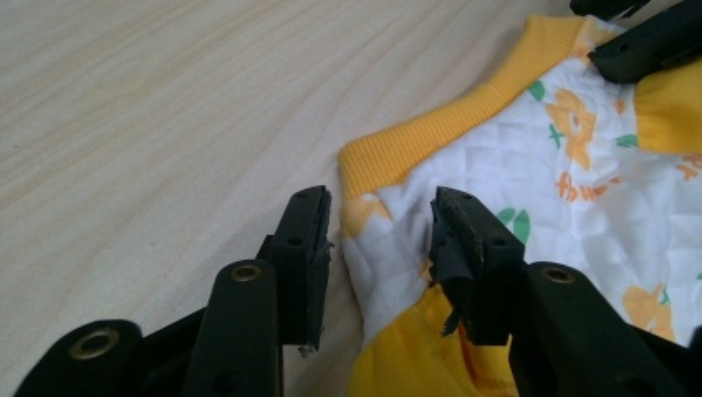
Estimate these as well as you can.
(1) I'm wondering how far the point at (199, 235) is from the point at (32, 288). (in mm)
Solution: approx. 51 mm
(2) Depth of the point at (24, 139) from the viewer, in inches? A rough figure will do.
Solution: approx. 5 in
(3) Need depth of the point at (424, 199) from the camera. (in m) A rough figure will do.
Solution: approx. 0.10 m
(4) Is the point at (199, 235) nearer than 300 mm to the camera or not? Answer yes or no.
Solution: yes
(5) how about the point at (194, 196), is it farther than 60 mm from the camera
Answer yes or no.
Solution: yes
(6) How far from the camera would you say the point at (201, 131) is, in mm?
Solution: approx. 134 mm
